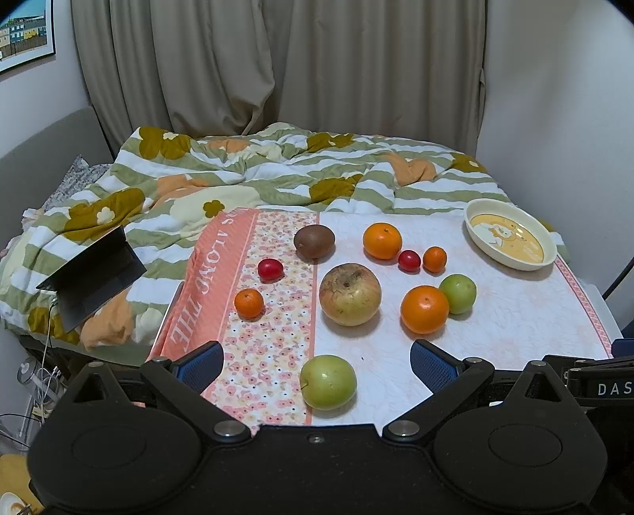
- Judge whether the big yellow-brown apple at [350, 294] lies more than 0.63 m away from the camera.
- no
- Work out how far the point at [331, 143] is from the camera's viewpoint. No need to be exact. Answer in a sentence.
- The estimated depth of the point at [331, 143] from the camera is 1.28 m.
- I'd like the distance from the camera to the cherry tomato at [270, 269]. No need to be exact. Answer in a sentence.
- The depth of the cherry tomato at [270, 269] is 0.40 m.
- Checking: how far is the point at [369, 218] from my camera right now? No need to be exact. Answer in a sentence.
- The camera depth at the point at [369, 218] is 0.51 m.
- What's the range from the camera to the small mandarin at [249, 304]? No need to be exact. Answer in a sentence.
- Measured from the camera, the small mandarin at [249, 304] is 0.35 m away.
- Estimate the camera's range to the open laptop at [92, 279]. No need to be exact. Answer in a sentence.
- Along the camera's viewing axis, the open laptop at [92, 279] is 0.67 m out.
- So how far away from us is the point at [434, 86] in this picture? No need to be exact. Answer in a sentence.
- From the viewpoint of this photo, the point at [434, 86] is 1.27 m away.
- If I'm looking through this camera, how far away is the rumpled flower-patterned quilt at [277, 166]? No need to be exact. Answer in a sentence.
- The rumpled flower-patterned quilt at [277, 166] is at a depth of 1.01 m.
